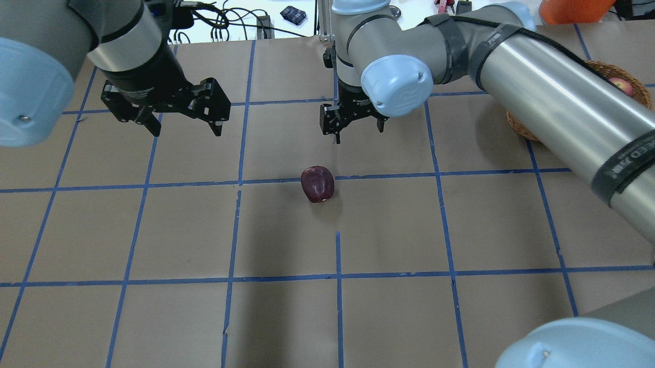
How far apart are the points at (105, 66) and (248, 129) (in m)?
0.61
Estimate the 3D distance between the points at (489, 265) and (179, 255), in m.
0.70
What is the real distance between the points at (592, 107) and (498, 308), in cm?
55.4
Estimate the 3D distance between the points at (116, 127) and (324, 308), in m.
0.75
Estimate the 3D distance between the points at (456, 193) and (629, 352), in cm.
69.9
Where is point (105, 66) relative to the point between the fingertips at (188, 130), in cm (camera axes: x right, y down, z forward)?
-1.1, -3.6, -18.1
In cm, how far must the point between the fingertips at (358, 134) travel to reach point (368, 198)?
18.9
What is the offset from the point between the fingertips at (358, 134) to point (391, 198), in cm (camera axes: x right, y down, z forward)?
9.0, 13.6, 12.2
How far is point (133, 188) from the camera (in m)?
0.90
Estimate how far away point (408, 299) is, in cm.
76.0
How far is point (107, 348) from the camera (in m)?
0.75
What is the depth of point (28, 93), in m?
0.23
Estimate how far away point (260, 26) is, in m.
1.17
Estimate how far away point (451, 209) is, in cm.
83.4
